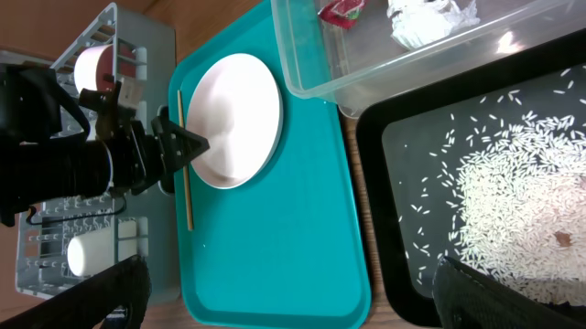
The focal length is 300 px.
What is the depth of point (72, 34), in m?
0.758
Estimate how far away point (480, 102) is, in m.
0.247
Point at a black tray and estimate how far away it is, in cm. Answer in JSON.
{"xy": [560, 54], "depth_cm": 20.3}
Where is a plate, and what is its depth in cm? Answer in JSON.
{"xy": [234, 113], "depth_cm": 42.3}
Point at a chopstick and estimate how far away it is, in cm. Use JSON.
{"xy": [179, 103], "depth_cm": 50.6}
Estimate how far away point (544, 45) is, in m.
0.195
